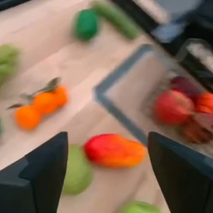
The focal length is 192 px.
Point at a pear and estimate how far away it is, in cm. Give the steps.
Location: (75, 171)
Edges: (75, 195), (82, 148)
Size in the image = √((82 − 75)² + (195 − 148)²) = 48 px
Physical size ≈ 7.2 cm
Distance from the camera = focal length × physical size ÷ size in the image = 192 × 7.2 ÷ 48 = 28.8 cm
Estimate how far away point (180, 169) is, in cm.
7.3
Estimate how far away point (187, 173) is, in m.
0.069
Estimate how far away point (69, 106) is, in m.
0.406
